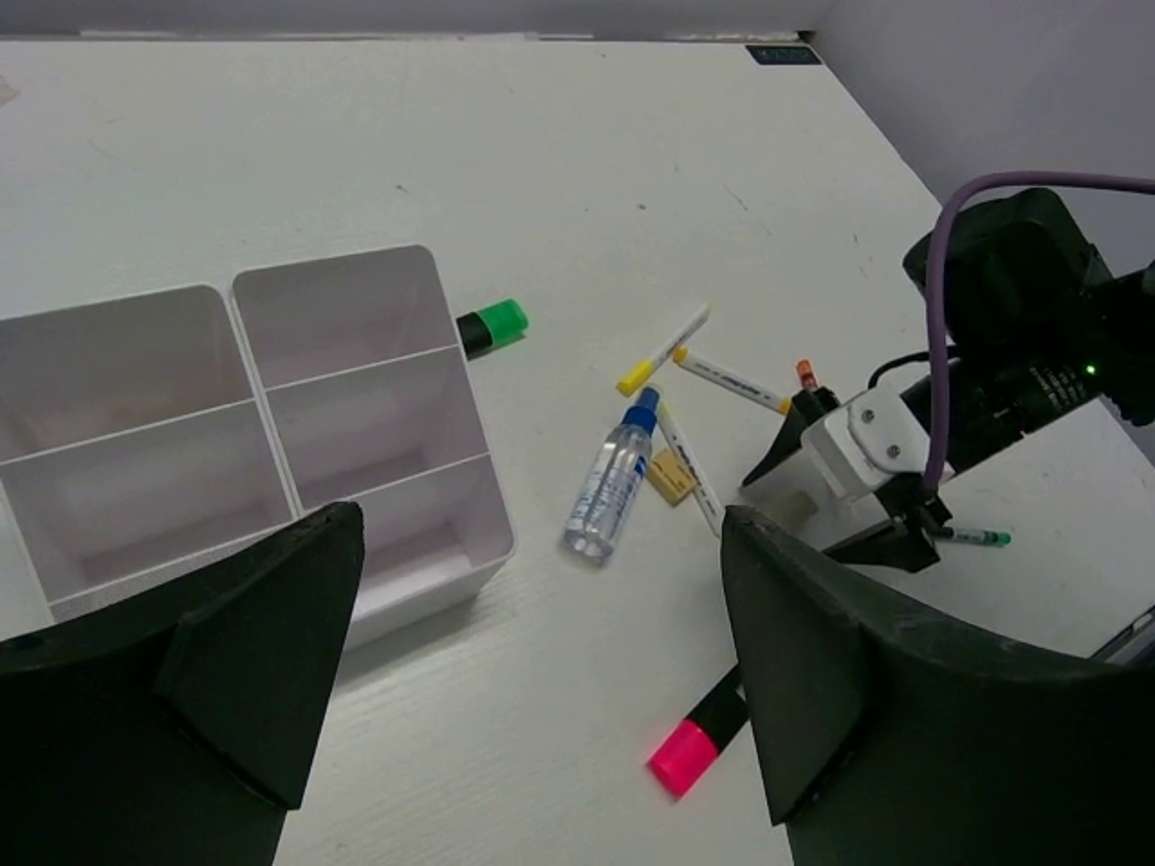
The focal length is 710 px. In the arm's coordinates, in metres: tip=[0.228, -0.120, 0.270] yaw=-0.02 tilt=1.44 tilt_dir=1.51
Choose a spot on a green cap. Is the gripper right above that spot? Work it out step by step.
Green cap: pixel (508, 320)
Spot straight below the gripper: (386, 725)
Error right in the image ~ 0.044 m
Error up in the image ~ 0.262 m
Image right, in the arm's axes = (cos(yaw), sin(yaw)) = (cos(-0.02), sin(-0.02)) = (1.000, -0.020)
Image up, in the arm's axes = (-sin(yaw), cos(yaw)) = (0.020, 1.000)
Move = error right * image right + error up * image up = 0.044 * (1.000, -0.020) + 0.262 * (0.020, 1.000) = (0.049, 0.261) m
New position = tip + move = (0.228, -0.120) + (0.049, 0.261) = (0.277, 0.141) m
Length of the move = sqrt(0.049**2 + 0.261**2) = 0.266 m
Lined up (within 0.02 m)? 0.266 >= 0.02, so no
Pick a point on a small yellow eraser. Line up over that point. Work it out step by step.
Small yellow eraser: pixel (668, 473)
Spot straight below the gripper: (386, 725)
Error right in the image ~ 0.162 m
Error up in the image ~ 0.167 m
Image right, in the arm's axes = (cos(yaw), sin(yaw)) = (cos(-0.02), sin(-0.02)) = (1.000, -0.020)
Image up, in the arm's axes = (-sin(yaw), cos(yaw)) = (0.020, 1.000)
Move = error right * image right + error up * image up = 0.162 * (1.000, -0.020) + 0.167 * (0.020, 1.000) = (0.165, 0.164) m
New position = tip + move = (0.228, -0.120) + (0.165, 0.164) = (0.393, 0.044) m
Length of the move = sqrt(0.165**2 + 0.164**2) = 0.233 m
Lined up already (within 0.02 m)? 0.233 >= 0.02, so no
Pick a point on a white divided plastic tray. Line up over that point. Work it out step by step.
White divided plastic tray: pixel (177, 423)
Spot straight below the gripper: (386, 725)
Error right in the image ~ -0.111 m
Error up in the image ~ 0.091 m
Image right, in the arm's axes = (cos(yaw), sin(yaw)) = (cos(-0.02), sin(-0.02)) = (1.000, -0.020)
Image up, in the arm's axes = (-sin(yaw), cos(yaw)) = (0.020, 1.000)
Move = error right * image right + error up * image up = -0.111 * (1.000, -0.020) + 0.091 * (0.020, 1.000) = (-0.109, 0.093) m
New position = tip + move = (0.228, -0.120) + (-0.109, 0.093) = (0.119, -0.027) m
Length of the move = sqrt((-0.109)**2 + 0.093**2) = 0.143 m
Lined up already (within 0.02 m)? 0.143 >= 0.02, so no
